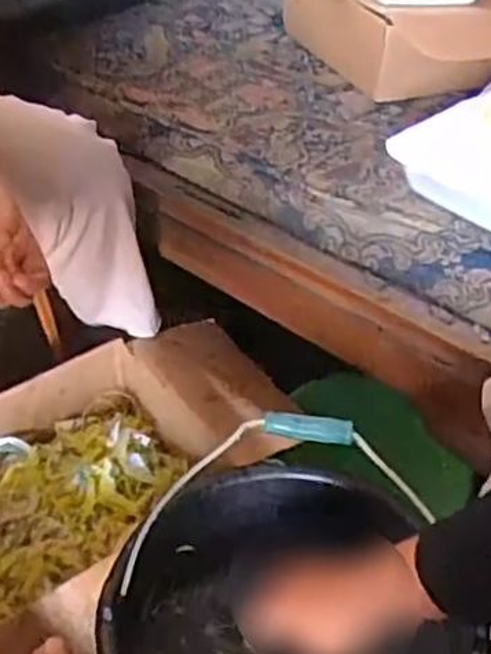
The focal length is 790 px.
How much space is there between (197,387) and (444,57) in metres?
0.460

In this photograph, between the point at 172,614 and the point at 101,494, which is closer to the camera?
the point at 172,614

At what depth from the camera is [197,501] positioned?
71.6 centimetres

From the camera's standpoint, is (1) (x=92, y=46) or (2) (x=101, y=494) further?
(1) (x=92, y=46)

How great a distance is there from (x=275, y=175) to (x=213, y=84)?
192mm

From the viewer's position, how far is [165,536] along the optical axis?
698 mm

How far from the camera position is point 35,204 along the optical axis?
28.62 inches

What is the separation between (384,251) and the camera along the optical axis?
0.747 meters

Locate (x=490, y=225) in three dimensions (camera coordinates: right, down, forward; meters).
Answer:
(0.232, -0.096, 0.731)

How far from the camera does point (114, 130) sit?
91.0 centimetres

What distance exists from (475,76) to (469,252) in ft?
0.935

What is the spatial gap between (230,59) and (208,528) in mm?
576

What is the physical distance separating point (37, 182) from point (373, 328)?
1.128 ft

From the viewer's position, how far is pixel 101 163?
0.736m

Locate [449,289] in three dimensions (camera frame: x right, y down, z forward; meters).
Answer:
(0.187, -0.034, 0.716)

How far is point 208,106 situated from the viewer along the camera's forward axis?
2.920 ft

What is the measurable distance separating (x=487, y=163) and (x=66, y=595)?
0.537 m

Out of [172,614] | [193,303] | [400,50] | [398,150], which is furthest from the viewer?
[193,303]

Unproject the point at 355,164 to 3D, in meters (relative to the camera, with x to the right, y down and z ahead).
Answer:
(0.116, -0.171, 0.811)

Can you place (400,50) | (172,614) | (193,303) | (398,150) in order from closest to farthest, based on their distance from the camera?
(172,614), (398,150), (400,50), (193,303)

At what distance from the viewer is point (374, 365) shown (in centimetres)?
79.1

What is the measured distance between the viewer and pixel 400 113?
0.907 meters

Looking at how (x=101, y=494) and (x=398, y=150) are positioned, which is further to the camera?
(x=101, y=494)
